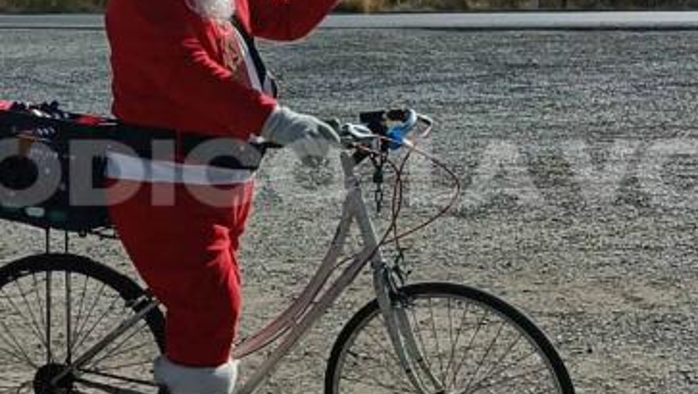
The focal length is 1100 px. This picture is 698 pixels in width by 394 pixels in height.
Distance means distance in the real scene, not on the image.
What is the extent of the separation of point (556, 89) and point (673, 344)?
872cm

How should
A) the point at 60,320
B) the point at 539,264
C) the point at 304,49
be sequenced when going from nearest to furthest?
the point at 60,320, the point at 539,264, the point at 304,49

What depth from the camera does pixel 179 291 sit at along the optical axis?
10.2 feet

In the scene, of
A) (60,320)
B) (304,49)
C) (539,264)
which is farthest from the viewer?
(304,49)

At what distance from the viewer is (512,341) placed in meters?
3.31

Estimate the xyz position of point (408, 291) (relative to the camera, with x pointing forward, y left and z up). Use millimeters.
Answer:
(3314, -177, -282)

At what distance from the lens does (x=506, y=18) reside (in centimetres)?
2520

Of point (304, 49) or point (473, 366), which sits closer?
point (473, 366)

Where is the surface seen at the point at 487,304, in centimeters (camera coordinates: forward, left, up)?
(324, -40, -31)

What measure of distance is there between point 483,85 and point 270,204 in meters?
6.62

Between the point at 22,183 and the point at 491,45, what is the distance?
15776 mm

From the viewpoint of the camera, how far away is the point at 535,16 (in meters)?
25.6

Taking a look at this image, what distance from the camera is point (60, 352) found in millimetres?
3831

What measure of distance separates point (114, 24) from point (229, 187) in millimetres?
567

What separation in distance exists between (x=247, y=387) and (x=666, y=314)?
2.63 m

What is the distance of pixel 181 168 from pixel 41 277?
86 centimetres

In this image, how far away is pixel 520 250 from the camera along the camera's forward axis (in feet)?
21.3

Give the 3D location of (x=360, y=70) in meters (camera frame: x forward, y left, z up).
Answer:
(15.85, -0.16, 1.83)

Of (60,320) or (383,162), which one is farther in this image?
(60,320)

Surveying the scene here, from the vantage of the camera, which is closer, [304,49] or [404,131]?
[404,131]

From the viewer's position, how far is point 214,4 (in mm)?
3068

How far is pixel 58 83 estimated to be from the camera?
1545cm

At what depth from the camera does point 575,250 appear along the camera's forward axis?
6.48 metres
